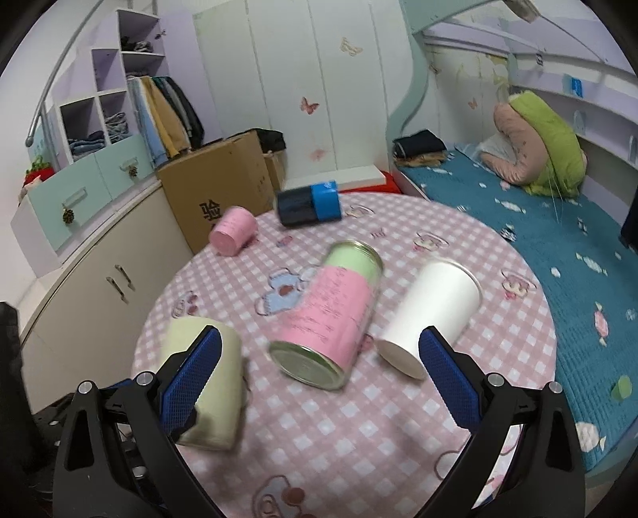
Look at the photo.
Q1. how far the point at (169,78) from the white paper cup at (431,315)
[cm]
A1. The distance is about 175.6 centimeters.

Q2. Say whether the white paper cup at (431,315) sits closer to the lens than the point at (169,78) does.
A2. yes

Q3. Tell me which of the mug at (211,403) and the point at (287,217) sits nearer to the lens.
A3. The mug at (211,403) is closer.

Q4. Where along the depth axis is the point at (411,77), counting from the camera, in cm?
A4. Roughly 123.0 centimeters.

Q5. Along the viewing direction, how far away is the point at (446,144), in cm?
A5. The point at (446,144) sits about 149.4 centimeters away.

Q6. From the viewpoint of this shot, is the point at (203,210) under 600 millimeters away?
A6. no

